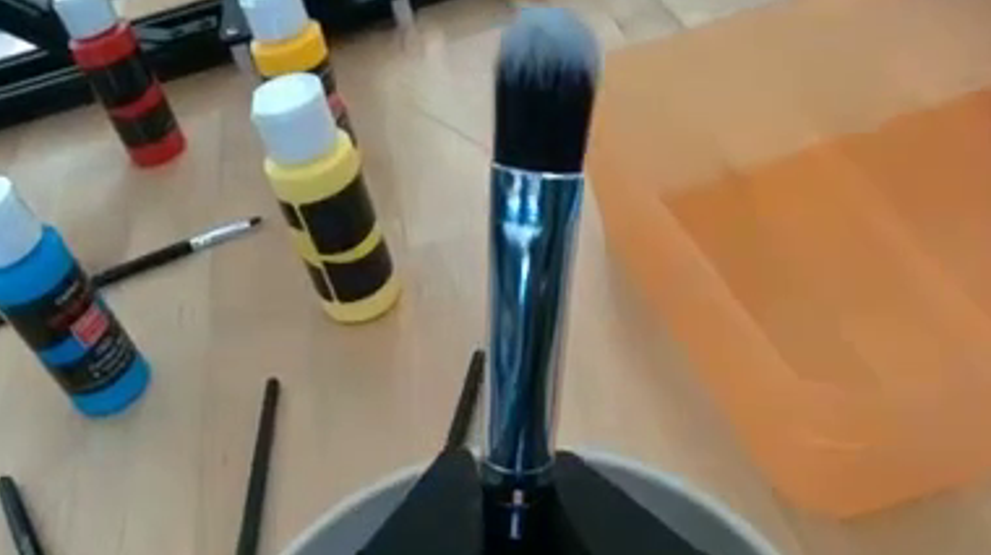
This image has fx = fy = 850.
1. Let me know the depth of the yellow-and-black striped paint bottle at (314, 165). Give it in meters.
~0.302 meters
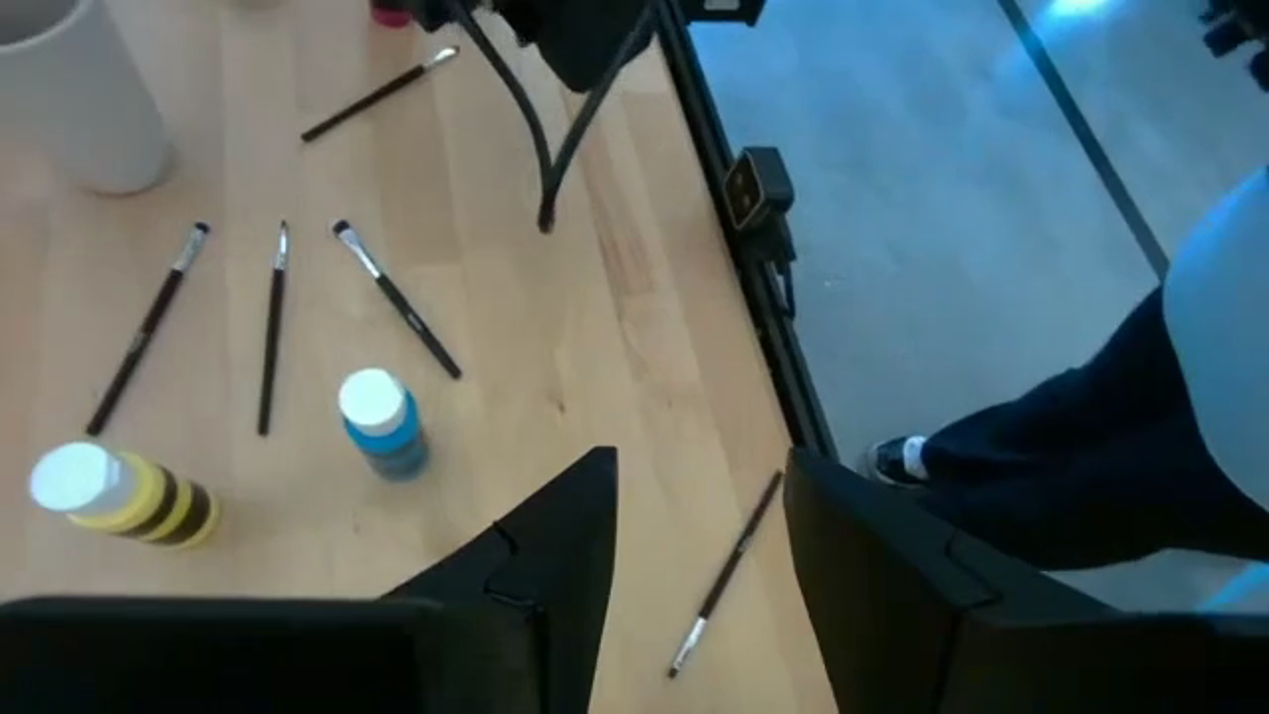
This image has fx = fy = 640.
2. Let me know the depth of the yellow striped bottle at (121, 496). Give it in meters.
~0.260 meters
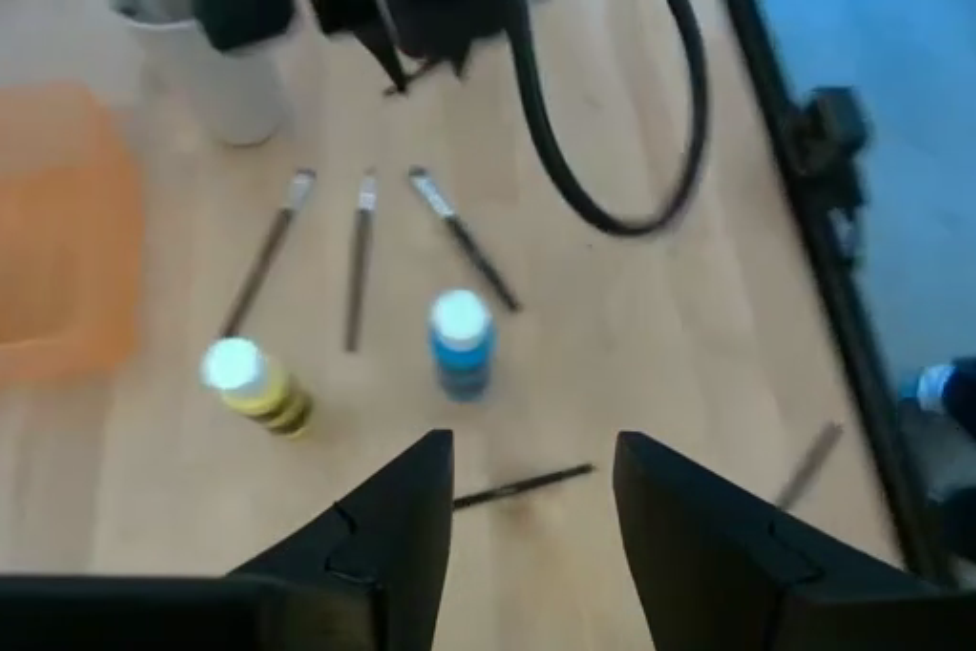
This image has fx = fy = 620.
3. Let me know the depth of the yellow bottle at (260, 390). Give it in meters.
~0.307 meters
